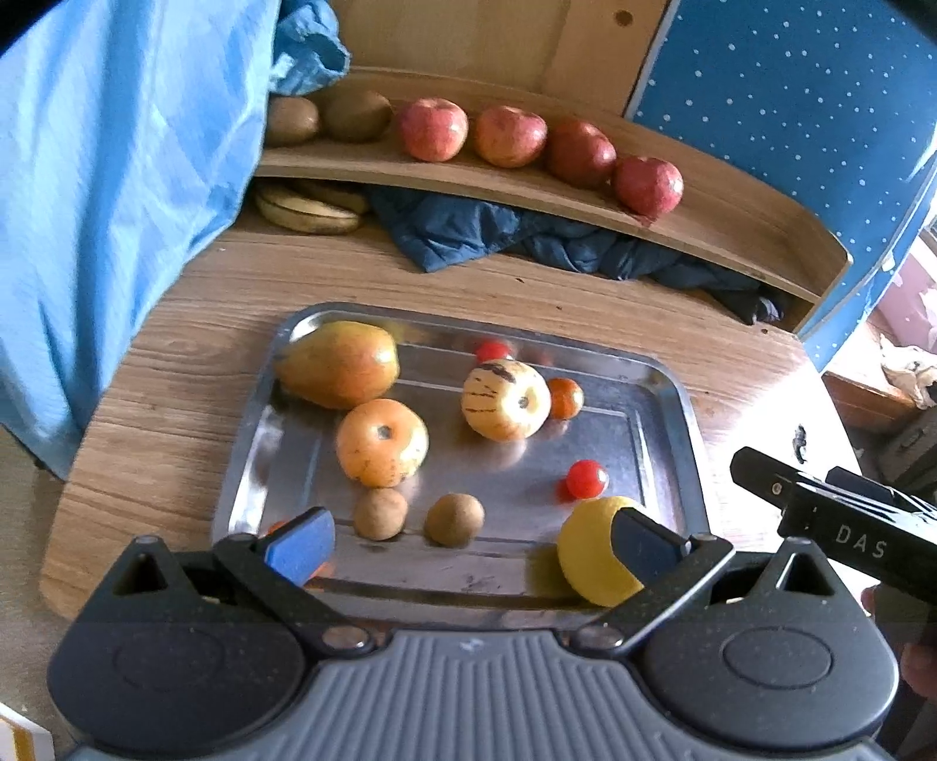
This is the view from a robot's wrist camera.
Query: Starting at the yellow lemon in the picture, would you move down or up to reach the striped pale melon?
Result: up
Query: Is the orange persimmon-like fruit at pixel (382, 442) wider than 10 cm across? Return a boolean.
Result: false
Query: Keeping the metal tray at pixel (662, 468) where it is, which way must the orange persimmon-like fruit at pixel (382, 442) be moved to reach it, right or left?
Result: right
Query: Quick one: in the image, is the papaya right of the metal tray at pixel (662, 468) or left of it?
Result: left
Query: When the papaya is moved to the yellow lemon, is the motion up or down in the image?
Result: down
Query: Toward the yellow lemon: must the orange persimmon-like fruit at pixel (382, 442) shift left or right in the frame?
Result: right
Query: In the camera view, which way is the papaya from the striped pale melon: left or right?
Result: left
